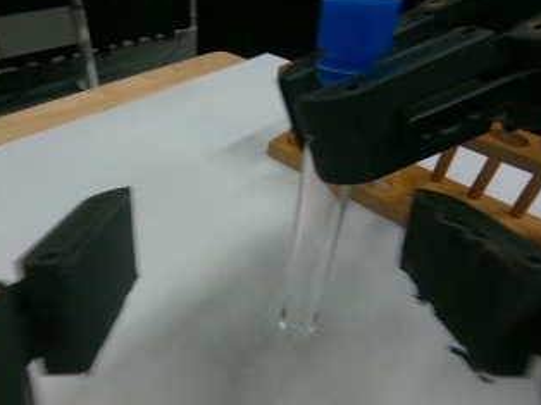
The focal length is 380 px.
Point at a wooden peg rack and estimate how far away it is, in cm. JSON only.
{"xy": [486, 176], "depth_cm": 28.0}
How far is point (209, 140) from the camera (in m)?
0.370
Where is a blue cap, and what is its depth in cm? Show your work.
Location: (357, 31)
Endpoints: (317, 38), (391, 38)
Apparent size = 391 - 317 = 74 px
Real size ≈ 1.6 cm
Depth = focal length · real size / apparent size = 380 · 1.6 / 74 = 8.2 cm
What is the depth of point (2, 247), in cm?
25.3
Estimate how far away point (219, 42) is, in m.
1.375
